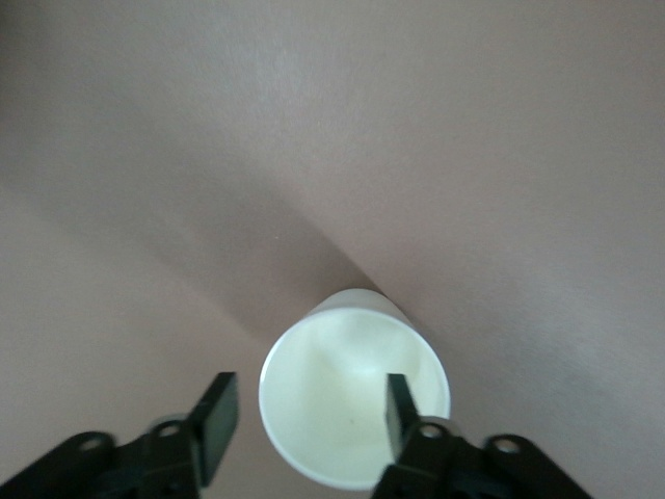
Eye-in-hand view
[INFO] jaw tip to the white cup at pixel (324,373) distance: 6.6 centimetres
